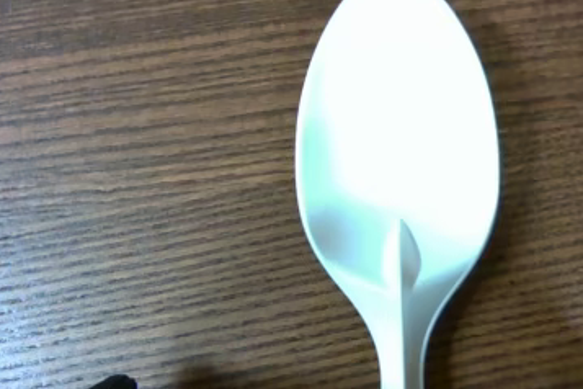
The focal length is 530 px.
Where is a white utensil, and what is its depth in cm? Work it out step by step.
Location: (397, 125)
Opposite edges: (309, 239), (487, 239)
Apparent size = 487 - 309 = 178 px
Actual size ≈ 3.2 cm
Distance = focal length · actual size / apparent size = 530 · 3.2 / 178 = 9.5 cm
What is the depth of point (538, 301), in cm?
10.4
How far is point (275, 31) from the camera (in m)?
0.116
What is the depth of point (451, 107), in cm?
9.7
